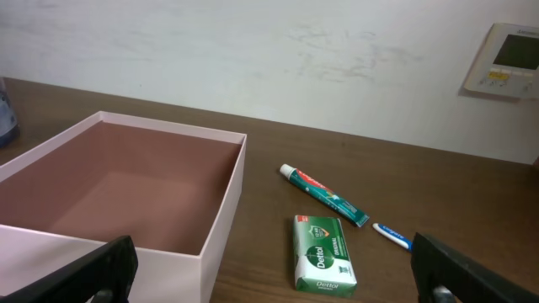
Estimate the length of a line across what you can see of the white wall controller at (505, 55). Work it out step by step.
Real size: about 12.8 cm
Edge pixels: (500, 94), (510, 24)
Size in pixels = sqrt((510 - 500)^2 + (94 - 24)^2) = 71 px
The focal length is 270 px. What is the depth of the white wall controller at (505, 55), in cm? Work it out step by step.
Distance from the camera = focal length * real size / size in pixels = 270 * 12.8 / 71 = 48.7 cm
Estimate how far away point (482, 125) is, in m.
0.582
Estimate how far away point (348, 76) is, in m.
0.564
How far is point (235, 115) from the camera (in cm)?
63.1
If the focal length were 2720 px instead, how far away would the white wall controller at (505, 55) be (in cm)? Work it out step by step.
Distance from the camera = focal length * real size / size in pixels = 2720 * 12.8 / 71 = 490.4 cm
